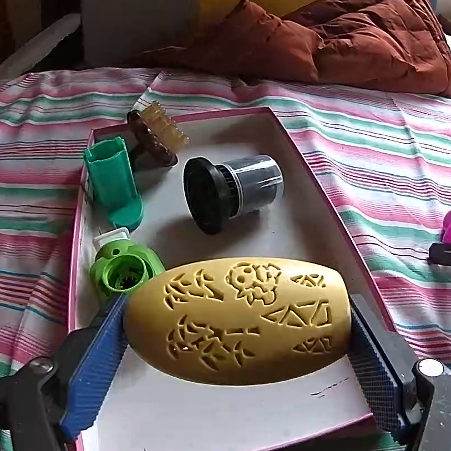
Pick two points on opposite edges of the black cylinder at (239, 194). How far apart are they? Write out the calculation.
Actual size ≈ 7.4 cm
Opposite edges: (184, 196), (280, 193)
Size in the image = √((280 − 184)² + (196 − 193)²) = 96 px
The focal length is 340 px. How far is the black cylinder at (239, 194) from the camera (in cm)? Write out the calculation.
Depth = focal length × actual size / size in the image = 340 × 7.4 / 96 = 26.2 cm
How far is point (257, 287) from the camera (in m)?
0.101
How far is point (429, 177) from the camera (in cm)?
33.4
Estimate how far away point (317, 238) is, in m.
0.264
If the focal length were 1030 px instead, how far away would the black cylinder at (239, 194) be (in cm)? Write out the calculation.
Depth = focal length × actual size / size in the image = 1030 × 7.4 / 96 = 79.4 cm
